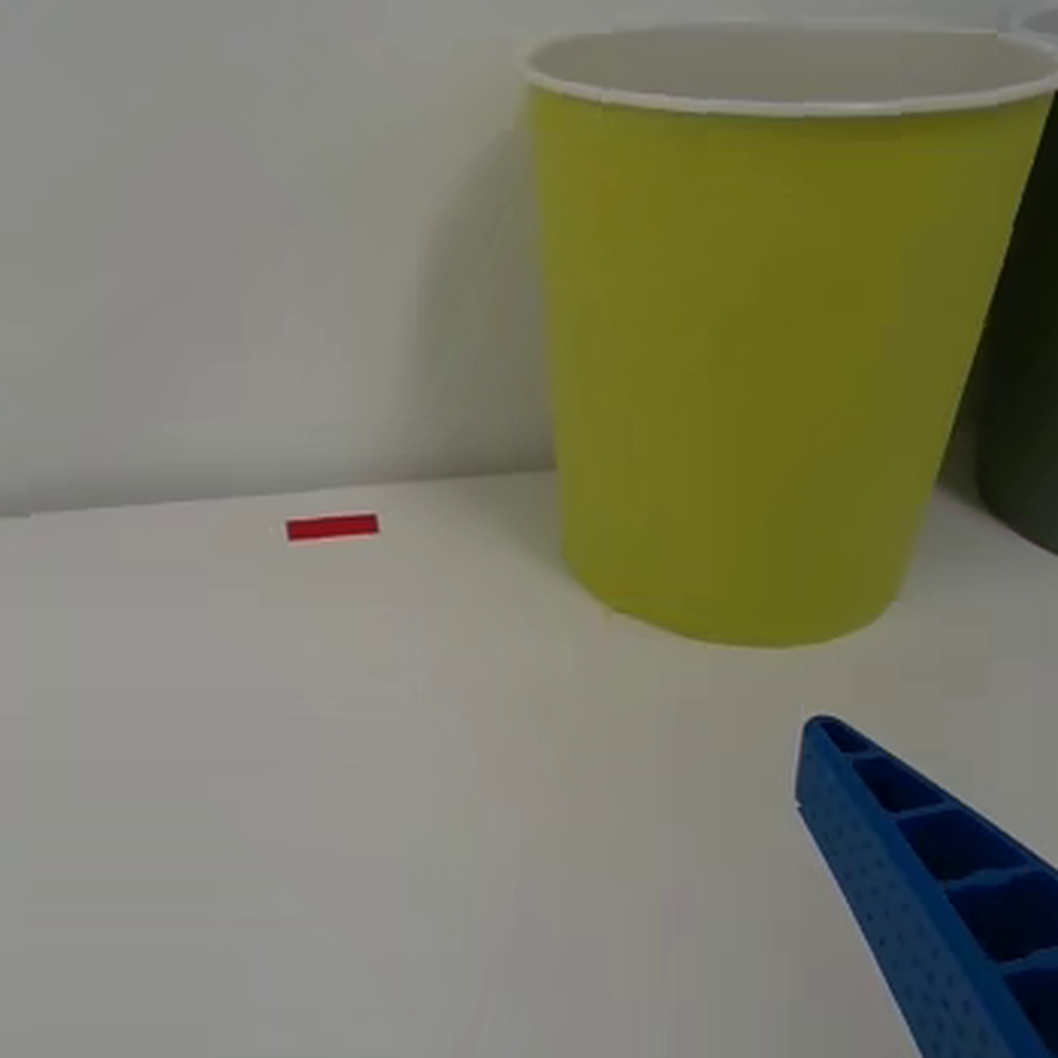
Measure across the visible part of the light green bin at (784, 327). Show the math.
Actual span ≈ 28.0 cm
Opposite edges: (801, 25), (801, 645)
Span in the image = 645 − 25 = 620 px
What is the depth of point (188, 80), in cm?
54.5
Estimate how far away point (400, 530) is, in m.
0.597
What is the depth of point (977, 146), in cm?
38.7
